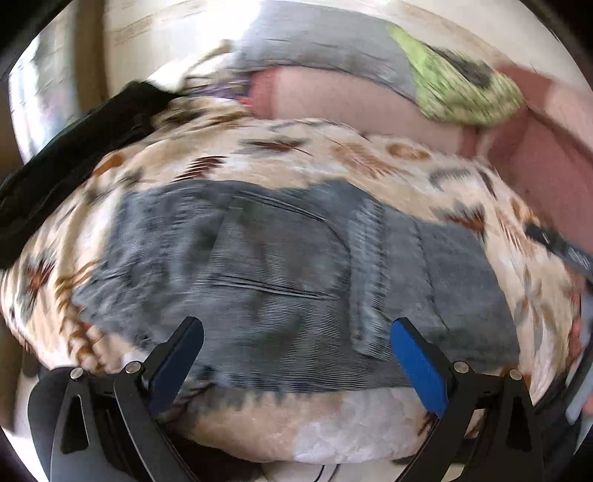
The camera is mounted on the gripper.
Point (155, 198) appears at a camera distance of 19.9 cm.
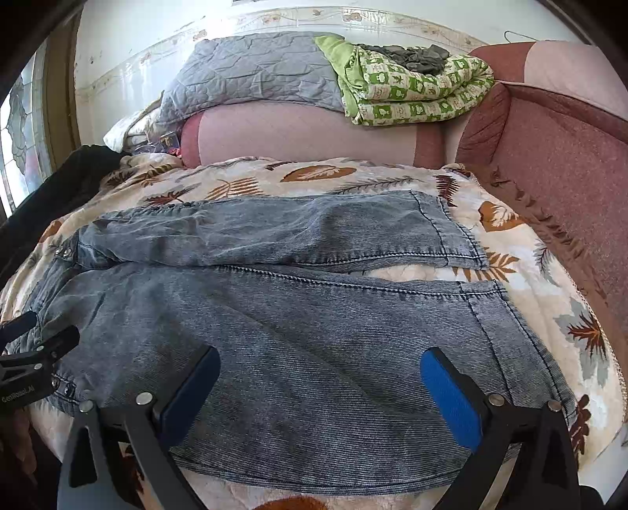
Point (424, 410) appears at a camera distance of 12.2 cm.
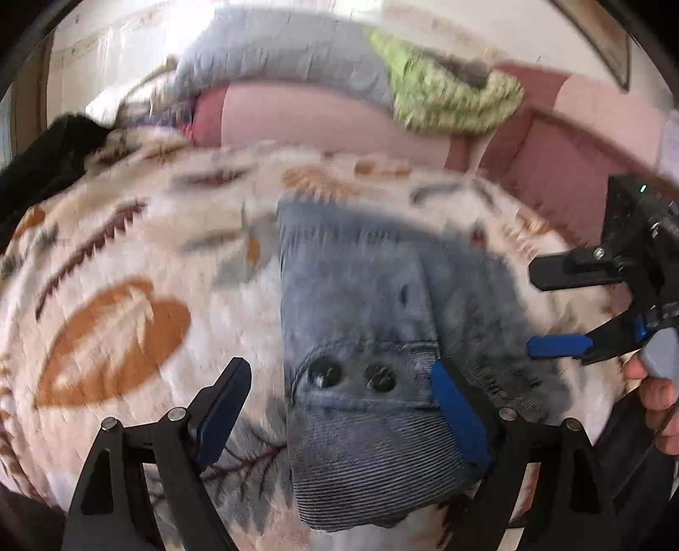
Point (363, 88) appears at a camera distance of 50.1 cm.
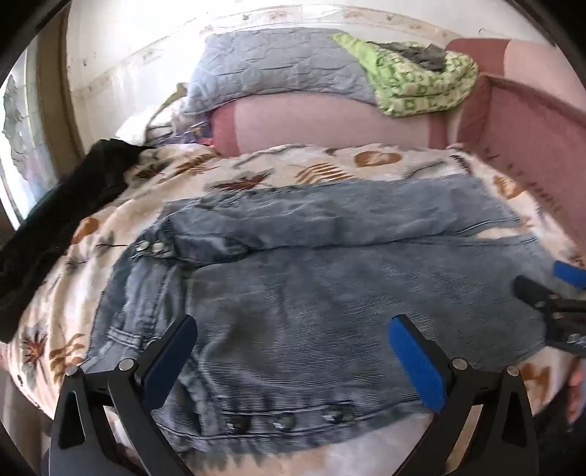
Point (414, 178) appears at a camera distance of 39.0 cm.
